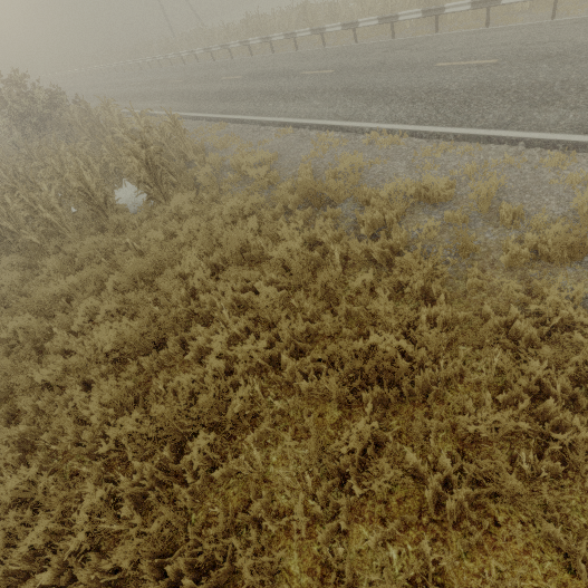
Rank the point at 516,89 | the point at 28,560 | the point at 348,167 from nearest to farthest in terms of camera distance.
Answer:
the point at 28,560 → the point at 348,167 → the point at 516,89

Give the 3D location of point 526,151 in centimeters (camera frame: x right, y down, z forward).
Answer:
(436, -269, 642)

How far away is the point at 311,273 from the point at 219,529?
3.86 meters

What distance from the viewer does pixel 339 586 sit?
325cm

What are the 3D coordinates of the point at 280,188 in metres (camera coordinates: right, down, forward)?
(-0.29, -2.38, 7.88)

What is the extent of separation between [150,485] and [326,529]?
83.8 inches

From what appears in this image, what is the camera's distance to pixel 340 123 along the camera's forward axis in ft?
31.5

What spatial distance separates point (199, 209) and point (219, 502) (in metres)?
6.39

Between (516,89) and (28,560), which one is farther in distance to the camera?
(516,89)

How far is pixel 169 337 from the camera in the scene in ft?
19.3

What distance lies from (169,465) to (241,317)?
7.04 ft

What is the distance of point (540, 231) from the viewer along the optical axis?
4.93 metres

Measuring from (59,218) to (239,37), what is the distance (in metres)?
20.3

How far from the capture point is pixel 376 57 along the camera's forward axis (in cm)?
1260

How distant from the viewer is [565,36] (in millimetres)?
8998

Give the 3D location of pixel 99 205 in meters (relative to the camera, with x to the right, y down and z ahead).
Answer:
(-4.89, -2.25, 9.12)

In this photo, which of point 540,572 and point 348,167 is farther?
point 348,167

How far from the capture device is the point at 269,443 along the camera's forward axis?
171 inches

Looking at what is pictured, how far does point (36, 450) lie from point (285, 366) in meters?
3.86

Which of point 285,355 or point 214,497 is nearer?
point 214,497

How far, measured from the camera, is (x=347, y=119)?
9.59 meters

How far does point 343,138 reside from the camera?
30.2 feet

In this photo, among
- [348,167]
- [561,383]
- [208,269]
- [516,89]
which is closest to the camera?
[561,383]
